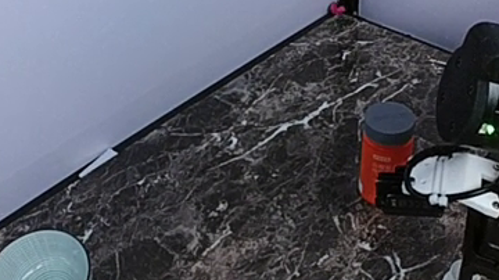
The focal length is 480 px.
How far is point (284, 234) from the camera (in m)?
0.488
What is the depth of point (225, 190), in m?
0.548
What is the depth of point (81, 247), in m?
0.428
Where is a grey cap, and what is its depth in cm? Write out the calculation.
Position in the image: (388, 124)
Opposite edges: (363, 124), (415, 124)
Span in the image = 415 − 363 = 52 px
Real span ≈ 5.1 cm
Distance from the camera = focal length × real span / span in the image = 480 × 5.1 / 52 = 47.1 cm
